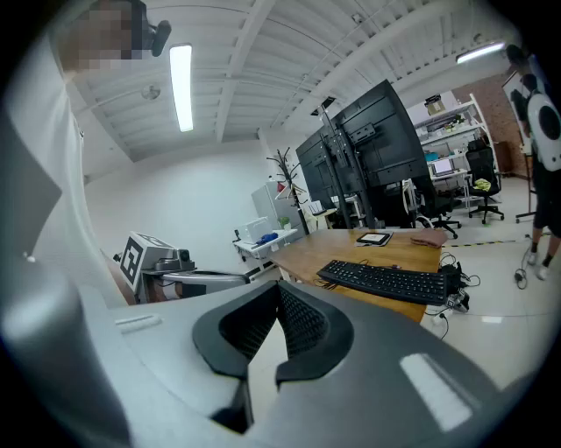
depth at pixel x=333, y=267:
1.7 feet
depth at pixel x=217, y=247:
6.9 feet
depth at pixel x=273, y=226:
7.1 feet
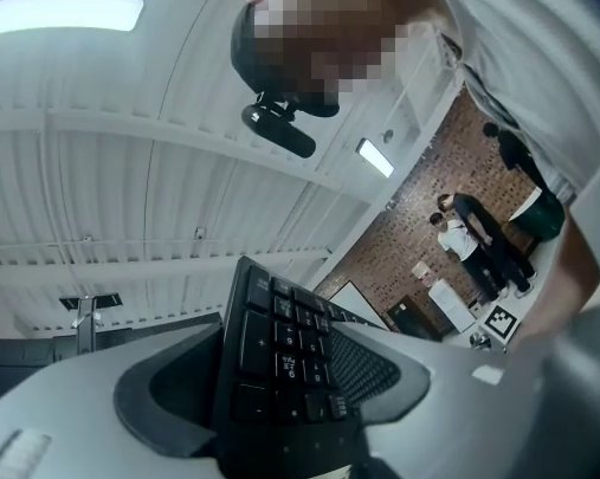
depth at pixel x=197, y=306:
8.9 feet
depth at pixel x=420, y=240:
9.4 feet
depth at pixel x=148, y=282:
5.8 feet
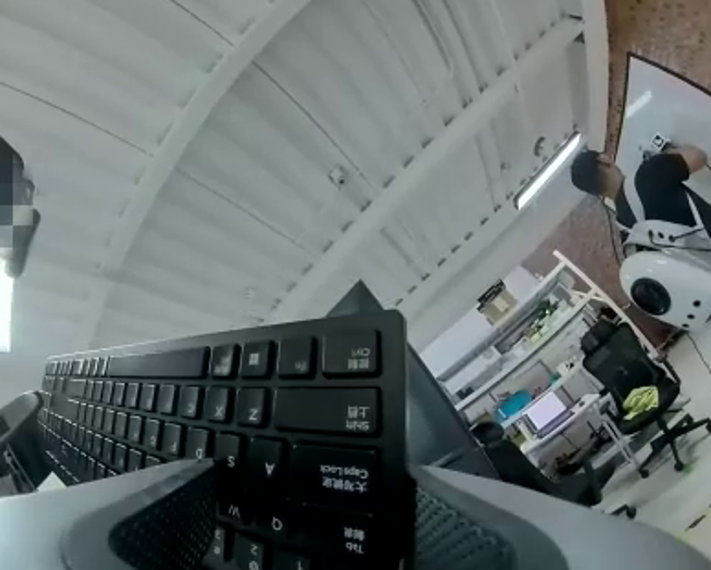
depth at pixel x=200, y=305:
6.9 feet
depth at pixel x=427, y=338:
11.7 feet
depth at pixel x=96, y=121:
3.2 feet
